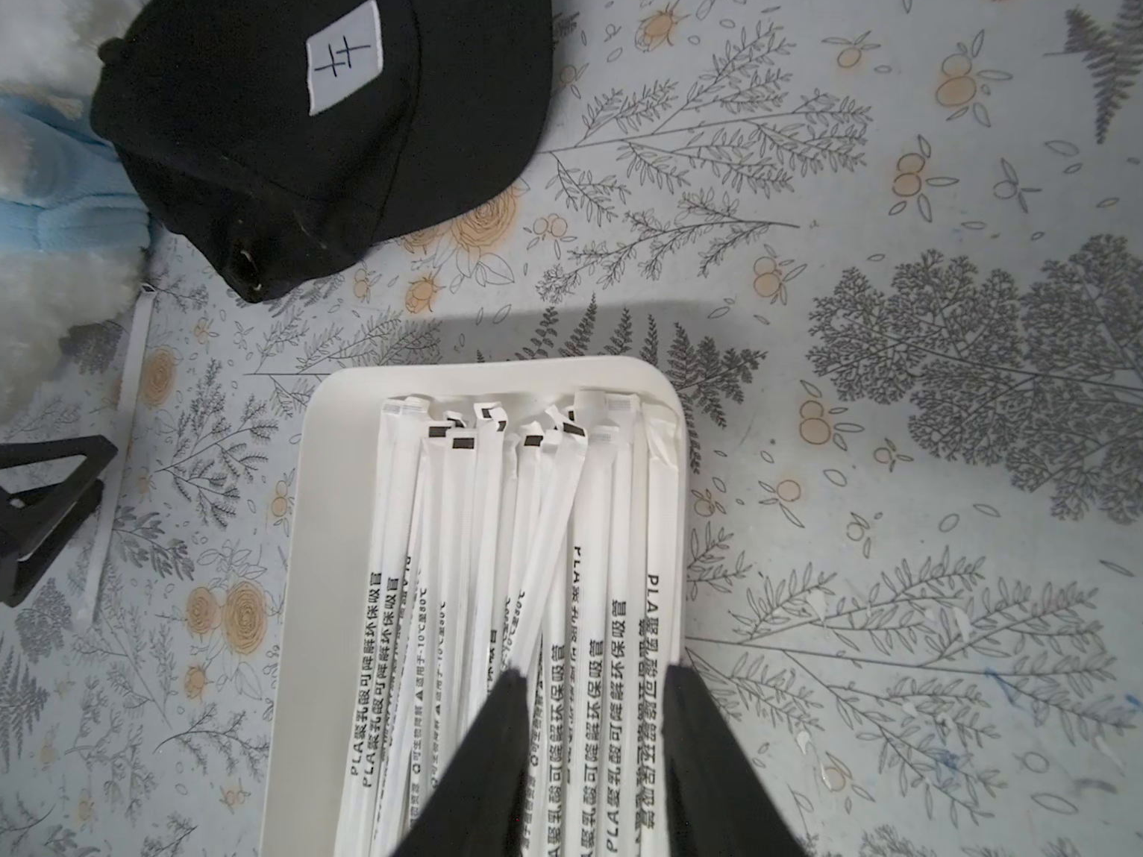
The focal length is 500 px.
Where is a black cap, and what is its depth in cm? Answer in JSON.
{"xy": [321, 103], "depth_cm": 26.7}
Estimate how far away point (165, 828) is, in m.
0.30
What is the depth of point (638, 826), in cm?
19.9
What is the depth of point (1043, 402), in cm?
17.2
